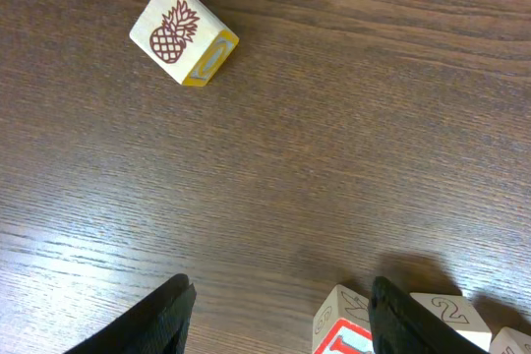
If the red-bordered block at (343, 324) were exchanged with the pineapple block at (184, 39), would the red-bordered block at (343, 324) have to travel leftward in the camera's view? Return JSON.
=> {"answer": "yes"}
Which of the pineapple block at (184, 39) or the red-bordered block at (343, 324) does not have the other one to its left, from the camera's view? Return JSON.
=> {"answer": "the pineapple block"}
